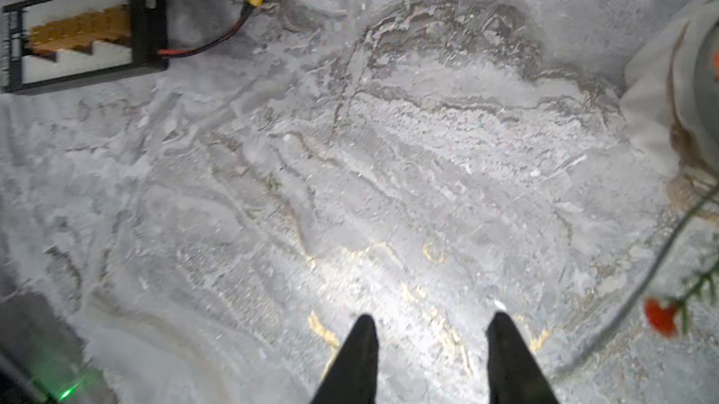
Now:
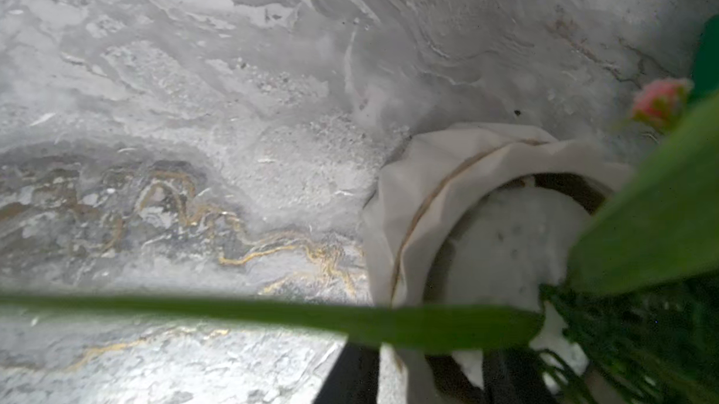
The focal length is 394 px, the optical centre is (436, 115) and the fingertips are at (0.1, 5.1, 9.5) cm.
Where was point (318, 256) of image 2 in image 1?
[585, 89]
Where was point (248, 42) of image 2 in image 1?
out of view
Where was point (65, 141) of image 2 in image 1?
out of view
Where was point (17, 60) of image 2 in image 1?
out of view
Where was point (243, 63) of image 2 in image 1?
out of view
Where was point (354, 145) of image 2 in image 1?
[629, 16]
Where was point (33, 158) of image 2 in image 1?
out of view
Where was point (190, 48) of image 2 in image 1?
out of view
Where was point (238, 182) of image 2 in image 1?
[543, 26]
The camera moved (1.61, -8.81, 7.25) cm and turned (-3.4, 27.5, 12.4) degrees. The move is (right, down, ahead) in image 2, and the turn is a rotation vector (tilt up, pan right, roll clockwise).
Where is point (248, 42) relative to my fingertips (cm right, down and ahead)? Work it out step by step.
Match in image 1: out of view, so can't triangulate
Depth: about 15.9 cm
Right of the camera = (x - centre x) * depth / focal length = (248 - 436) * 15.9 / 394 = -7.6 cm
Down from the camera = (y - centre y) * depth / focal length = (42 - 115) * 15.9 / 394 = -2.9 cm
Offset = (right, down, depth) - fingertips = (-7.6, -2.9, 15.9) - (0.1, 5.1, 9.5) = (-7.7, -8.0, 6.4) cm
Is that point where the fingertips would close? no
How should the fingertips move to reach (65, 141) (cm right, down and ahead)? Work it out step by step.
Match in image 1: out of view, so can't triangulate
Depth: about 14.3 cm
Right of the camera = (x - centre x) * depth / focal length = (65 - 436) * 14.3 / 394 = -13.5 cm
Down from the camera = (y - centre y) * depth / focal length = (141 - 115) * 14.3 / 394 = 0.9 cm
Offset = (right, down, depth) - fingertips = (-13.5, 0.9, 14.3) - (0.1, 5.1, 9.5) = (-13.6, -4.2, 4.8) cm
Is that point where the fingertips would close? no
